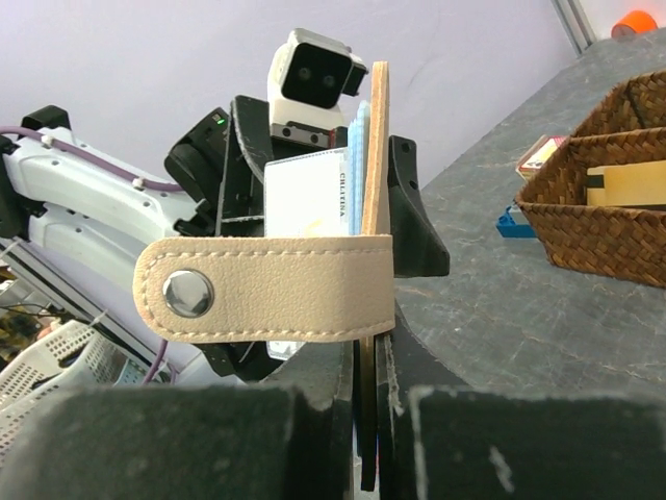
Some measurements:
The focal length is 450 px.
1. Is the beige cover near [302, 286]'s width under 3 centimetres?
yes
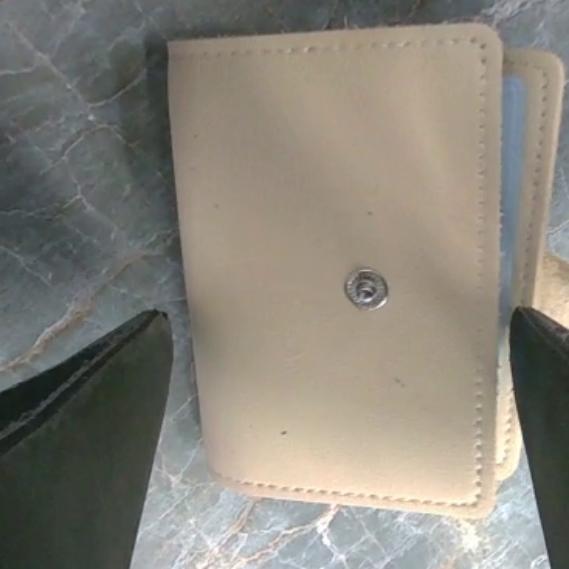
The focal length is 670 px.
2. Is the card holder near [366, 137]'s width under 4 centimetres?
no
